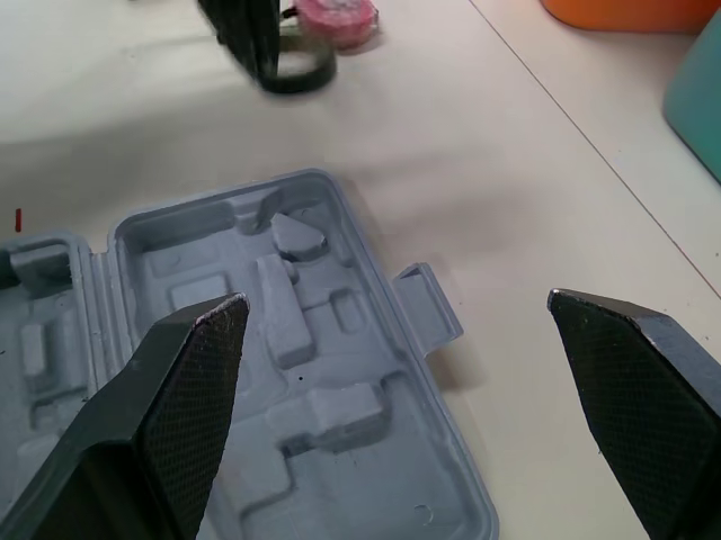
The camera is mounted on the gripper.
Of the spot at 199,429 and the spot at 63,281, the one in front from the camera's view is the spot at 199,429.
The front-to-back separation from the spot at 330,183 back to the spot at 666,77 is 4.3 inches.
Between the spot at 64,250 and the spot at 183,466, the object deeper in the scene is the spot at 64,250.
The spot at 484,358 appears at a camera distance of 8.4 inches.
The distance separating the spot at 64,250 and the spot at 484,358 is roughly 8.2 inches.
